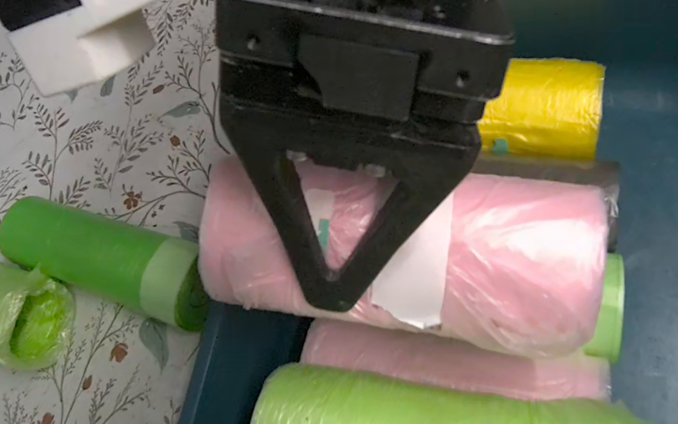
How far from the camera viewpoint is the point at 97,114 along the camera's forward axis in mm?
429

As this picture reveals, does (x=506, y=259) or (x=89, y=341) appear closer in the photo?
(x=506, y=259)

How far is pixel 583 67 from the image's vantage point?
26.8cm

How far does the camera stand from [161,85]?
421 millimetres

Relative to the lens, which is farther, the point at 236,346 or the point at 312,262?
the point at 236,346

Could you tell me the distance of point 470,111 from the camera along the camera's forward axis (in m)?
0.131

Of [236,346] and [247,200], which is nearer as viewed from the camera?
[247,200]

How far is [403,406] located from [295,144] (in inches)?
4.18

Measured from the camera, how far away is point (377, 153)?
13.9 centimetres

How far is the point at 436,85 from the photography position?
0.388 feet

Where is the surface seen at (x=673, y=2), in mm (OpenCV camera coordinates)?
(158, -93, 257)

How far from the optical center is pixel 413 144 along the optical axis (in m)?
0.136

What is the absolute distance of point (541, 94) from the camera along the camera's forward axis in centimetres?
26.9

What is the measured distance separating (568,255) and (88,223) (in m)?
0.282

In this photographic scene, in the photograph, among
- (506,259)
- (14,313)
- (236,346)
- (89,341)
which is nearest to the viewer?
(506,259)

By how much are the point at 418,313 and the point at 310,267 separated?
0.038 metres

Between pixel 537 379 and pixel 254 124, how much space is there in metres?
0.155

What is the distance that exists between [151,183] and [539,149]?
0.254 meters

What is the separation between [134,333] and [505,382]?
0.226m

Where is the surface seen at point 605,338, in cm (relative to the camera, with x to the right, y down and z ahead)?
(10.9, 4.8, 22.9)

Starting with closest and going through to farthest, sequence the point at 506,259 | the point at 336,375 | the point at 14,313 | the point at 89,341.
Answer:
the point at 506,259 < the point at 336,375 < the point at 14,313 < the point at 89,341

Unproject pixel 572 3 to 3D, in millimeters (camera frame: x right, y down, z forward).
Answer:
(117, -97, 272)

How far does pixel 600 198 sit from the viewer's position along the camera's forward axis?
0.174 meters
